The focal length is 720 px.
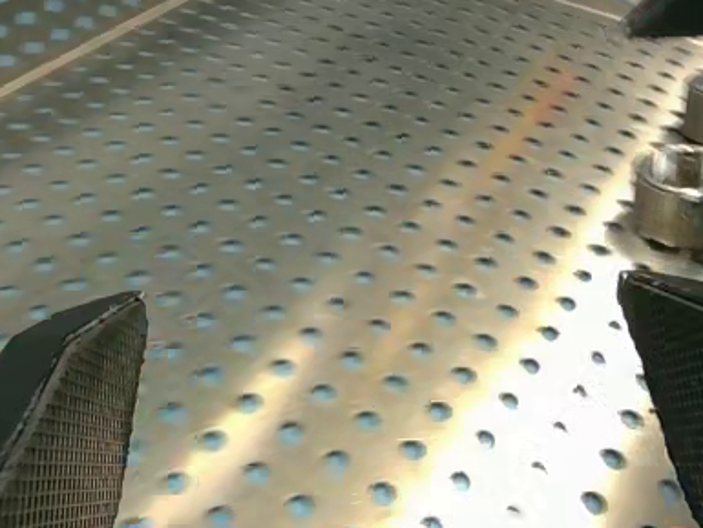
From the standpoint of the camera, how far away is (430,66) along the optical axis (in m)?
0.336

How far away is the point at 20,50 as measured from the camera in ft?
0.998

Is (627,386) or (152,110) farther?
(152,110)

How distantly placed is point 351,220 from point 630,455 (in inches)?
4.69

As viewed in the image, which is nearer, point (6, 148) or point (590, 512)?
point (590, 512)

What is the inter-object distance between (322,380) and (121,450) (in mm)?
130

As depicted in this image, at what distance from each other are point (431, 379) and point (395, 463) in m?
0.030

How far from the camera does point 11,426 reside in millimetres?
65

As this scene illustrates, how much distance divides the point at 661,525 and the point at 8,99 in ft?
0.947

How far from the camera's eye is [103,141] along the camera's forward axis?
0.283m

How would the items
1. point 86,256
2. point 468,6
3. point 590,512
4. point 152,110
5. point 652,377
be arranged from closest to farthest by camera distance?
point 652,377 → point 590,512 → point 86,256 → point 152,110 → point 468,6

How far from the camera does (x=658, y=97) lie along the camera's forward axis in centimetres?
33.0

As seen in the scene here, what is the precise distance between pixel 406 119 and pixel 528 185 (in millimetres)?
61

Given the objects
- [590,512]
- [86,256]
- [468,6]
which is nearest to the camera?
[590,512]

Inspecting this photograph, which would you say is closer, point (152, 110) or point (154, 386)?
point (154, 386)

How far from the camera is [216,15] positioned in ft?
1.163

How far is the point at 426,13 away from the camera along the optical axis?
0.371 m

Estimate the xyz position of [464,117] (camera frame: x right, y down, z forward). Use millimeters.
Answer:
(50, -64, 313)

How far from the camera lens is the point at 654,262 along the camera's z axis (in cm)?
25.8

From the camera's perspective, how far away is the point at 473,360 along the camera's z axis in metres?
0.225

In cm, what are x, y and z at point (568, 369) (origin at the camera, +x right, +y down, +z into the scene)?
(6.7, 3.3, 22.5)

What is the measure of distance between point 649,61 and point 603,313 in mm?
173

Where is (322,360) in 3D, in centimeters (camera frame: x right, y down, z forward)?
(-0.9, 3.0, 22.2)
